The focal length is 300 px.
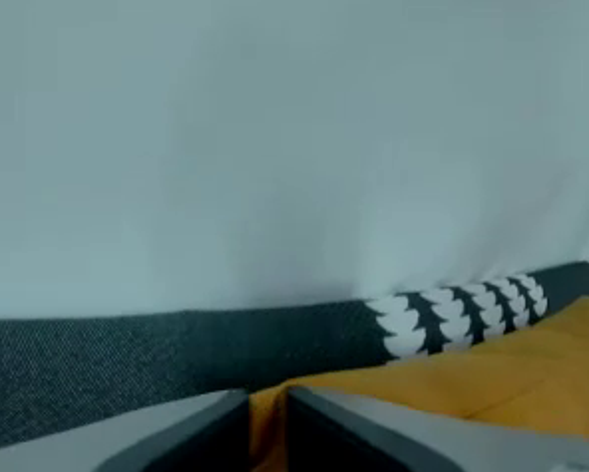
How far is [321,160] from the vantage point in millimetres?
164

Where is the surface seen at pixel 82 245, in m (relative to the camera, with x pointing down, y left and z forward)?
(0.005, 0.113, 0.138)

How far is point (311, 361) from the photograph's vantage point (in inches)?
7.63

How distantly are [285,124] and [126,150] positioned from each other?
77 mm

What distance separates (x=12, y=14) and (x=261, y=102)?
0.112 meters

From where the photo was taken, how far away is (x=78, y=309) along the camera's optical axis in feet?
0.514

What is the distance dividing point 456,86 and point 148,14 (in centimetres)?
17.2

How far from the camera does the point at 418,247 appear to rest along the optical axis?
24.8 centimetres

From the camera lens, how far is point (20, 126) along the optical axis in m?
0.094

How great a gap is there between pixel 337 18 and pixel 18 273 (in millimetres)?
214

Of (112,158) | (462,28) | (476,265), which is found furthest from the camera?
(476,265)

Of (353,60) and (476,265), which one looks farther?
(476,265)

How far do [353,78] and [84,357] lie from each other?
0.691 ft

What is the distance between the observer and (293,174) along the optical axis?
0.163m

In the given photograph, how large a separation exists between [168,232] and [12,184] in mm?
83

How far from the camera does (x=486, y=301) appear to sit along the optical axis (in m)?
0.301

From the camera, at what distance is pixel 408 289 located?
0.278m

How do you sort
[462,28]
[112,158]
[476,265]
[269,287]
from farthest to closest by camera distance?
[476,265]
[269,287]
[462,28]
[112,158]

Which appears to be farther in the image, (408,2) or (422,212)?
(422,212)

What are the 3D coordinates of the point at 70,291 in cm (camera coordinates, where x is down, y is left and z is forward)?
(3.3, 13.3, 14.9)

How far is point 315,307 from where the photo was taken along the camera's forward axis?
222 millimetres

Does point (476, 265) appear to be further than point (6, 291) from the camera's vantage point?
Yes

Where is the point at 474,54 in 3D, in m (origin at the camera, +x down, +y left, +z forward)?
(-0.110, -0.112, 0.158)
